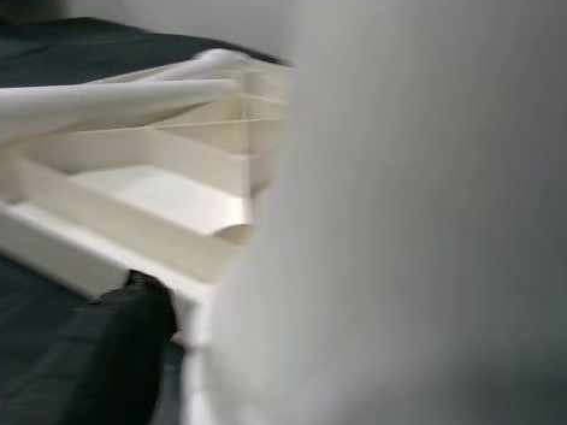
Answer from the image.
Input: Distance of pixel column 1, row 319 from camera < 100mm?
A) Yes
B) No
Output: B
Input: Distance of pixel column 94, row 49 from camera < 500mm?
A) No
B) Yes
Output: A
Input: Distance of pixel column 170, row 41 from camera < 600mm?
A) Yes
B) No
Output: B
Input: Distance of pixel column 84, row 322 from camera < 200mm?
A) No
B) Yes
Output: B
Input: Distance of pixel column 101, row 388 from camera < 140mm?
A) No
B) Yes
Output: B
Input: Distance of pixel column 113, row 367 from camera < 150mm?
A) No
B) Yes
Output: B
